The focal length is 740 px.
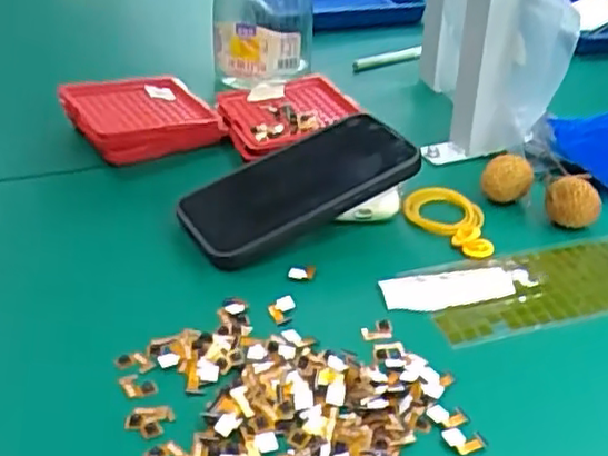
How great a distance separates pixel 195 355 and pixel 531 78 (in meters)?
0.37

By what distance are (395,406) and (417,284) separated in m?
0.11

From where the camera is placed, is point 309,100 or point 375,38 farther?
point 375,38

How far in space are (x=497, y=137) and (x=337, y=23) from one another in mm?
411

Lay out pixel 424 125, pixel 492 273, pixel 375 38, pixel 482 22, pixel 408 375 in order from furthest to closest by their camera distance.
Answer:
pixel 375 38, pixel 424 125, pixel 482 22, pixel 492 273, pixel 408 375

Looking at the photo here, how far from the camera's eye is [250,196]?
49.6cm

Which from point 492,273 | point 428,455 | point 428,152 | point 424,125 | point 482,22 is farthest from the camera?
point 424,125

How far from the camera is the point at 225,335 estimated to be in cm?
40.4

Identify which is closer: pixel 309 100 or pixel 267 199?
pixel 267 199

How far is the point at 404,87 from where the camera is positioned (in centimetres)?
74.4

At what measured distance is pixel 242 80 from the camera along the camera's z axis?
27.82 inches

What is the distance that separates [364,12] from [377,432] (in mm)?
735

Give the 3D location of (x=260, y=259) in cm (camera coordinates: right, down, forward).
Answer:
(-2.7, 1.9, 45.9)

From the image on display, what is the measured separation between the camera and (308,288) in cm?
45.3

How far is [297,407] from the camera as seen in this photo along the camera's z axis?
1.171ft

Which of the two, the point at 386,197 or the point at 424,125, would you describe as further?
the point at 424,125

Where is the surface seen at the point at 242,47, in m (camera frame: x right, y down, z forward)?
(-0.058, -0.172, 0.709)

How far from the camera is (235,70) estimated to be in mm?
689

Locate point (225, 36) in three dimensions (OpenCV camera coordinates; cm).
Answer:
(-7.6, -18.6, 72.2)

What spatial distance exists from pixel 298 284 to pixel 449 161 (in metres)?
0.22

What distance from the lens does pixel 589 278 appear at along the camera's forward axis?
48.1 cm

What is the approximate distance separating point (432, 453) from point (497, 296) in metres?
0.14

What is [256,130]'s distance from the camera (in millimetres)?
581
